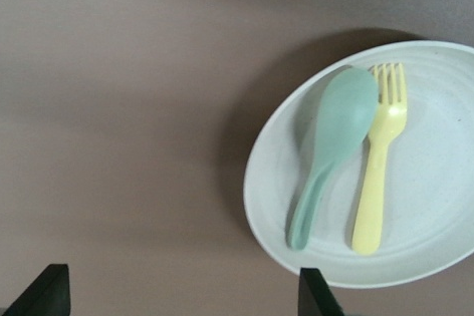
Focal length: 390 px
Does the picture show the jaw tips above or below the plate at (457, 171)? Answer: below
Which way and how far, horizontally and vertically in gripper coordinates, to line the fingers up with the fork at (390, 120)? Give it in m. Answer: 0.129 meters to the right, 0.068 meters up
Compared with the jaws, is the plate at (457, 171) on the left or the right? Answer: right
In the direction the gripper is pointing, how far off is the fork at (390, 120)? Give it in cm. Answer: 9.6 centimeters
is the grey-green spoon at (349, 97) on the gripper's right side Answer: yes
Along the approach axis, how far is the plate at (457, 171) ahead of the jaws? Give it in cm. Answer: 12.9 centimeters
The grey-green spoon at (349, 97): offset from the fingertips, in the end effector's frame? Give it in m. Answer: 0.097 meters to the right, 0.083 meters up, 0.082 meters forward
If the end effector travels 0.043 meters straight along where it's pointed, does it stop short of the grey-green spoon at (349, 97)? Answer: yes
